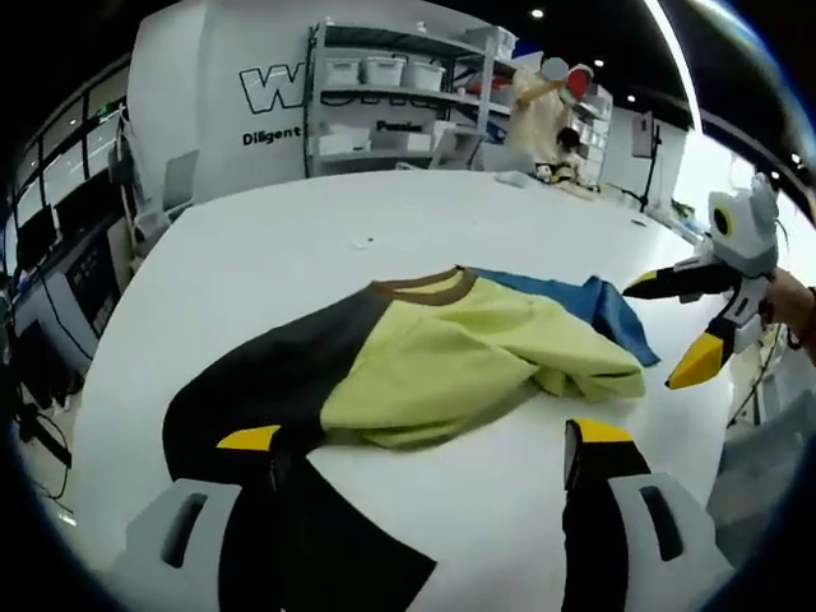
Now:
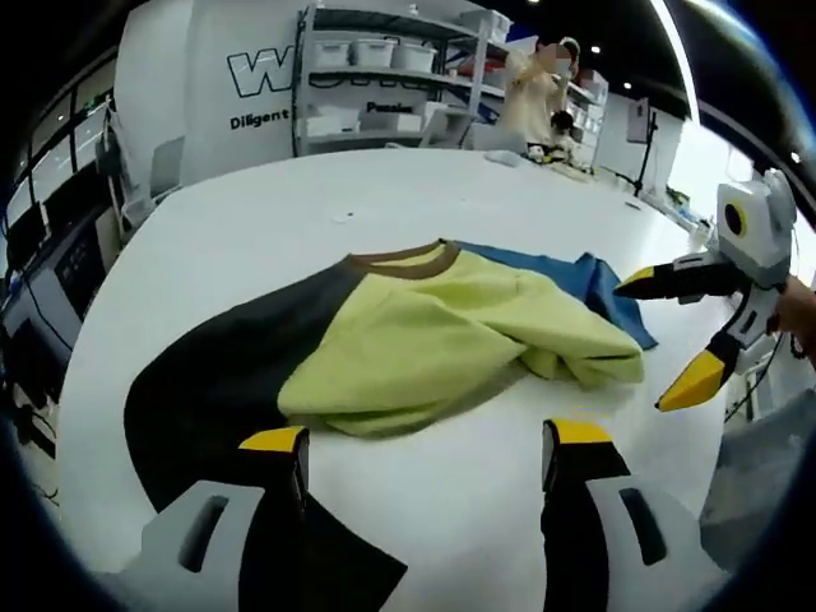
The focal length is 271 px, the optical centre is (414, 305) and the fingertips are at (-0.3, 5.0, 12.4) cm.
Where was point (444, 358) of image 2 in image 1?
[467, 379]
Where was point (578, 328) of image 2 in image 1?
[585, 349]
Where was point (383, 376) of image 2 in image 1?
[412, 395]
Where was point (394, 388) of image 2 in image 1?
[422, 405]
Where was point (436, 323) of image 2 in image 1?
[460, 347]
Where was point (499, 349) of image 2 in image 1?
[514, 370]
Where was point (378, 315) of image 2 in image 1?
[408, 341]
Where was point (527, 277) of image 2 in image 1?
[539, 303]
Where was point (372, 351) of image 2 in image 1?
[404, 372]
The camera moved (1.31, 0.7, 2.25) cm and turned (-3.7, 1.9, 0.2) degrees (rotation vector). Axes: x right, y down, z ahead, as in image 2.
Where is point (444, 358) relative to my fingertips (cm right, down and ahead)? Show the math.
In image 1: (467, 379)
Lens distortion: too large to triangulate
Depth ≈ 15.7 cm
Right of the camera = (x - centre x) × depth / focal length = (444 - 414) × 15.7 / 271 = 1.7 cm
Down from the camera = (y - centre y) × depth / focal length = (358 - 305) × 15.7 / 271 = 3.1 cm
Offset = (right, down, depth) - fingertips = (1.7, 3.1, 15.7) - (-0.3, 5.0, 12.4) = (2.0, -1.9, 3.3) cm
Between the fingers? no
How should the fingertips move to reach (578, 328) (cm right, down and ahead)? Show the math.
In image 1: (585, 349)
Lens distortion: too large to triangulate
Depth ≈ 18.2 cm
Right of the camera ≈ 12.7 cm
Down from the camera ≈ 1.7 cm
Offset = (right, down, depth) - fingertips = (12.7, 1.7, 18.2) - (-0.3, 5.0, 12.4) = (13.0, -3.3, 5.8) cm
Between the fingers? no
